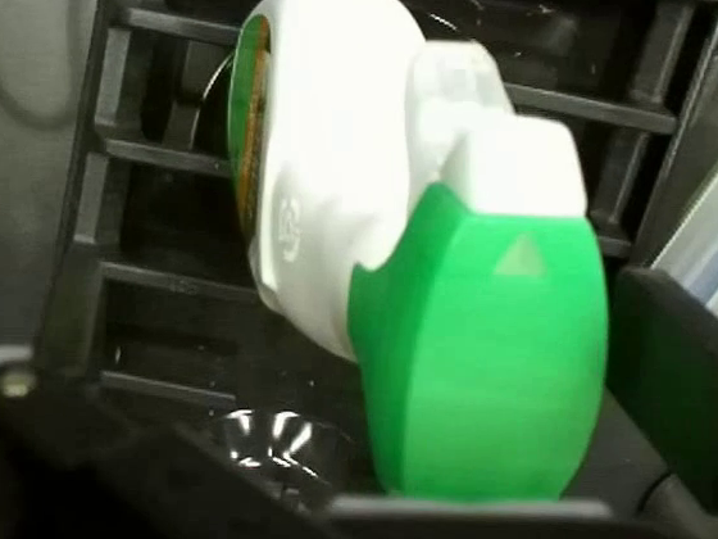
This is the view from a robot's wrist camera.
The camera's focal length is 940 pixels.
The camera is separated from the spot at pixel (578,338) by 7 inches.
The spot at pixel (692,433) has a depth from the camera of 6 inches.
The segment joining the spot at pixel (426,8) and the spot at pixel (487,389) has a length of 14 inches.
